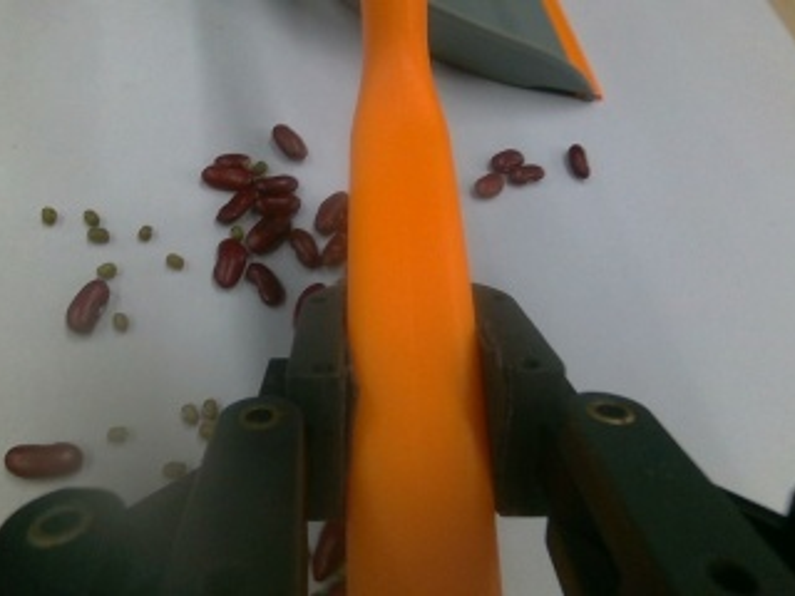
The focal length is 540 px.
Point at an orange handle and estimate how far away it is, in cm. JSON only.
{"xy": [421, 532], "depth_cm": 7.2}
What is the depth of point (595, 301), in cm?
19.0
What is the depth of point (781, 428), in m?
0.181
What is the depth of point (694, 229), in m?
0.219
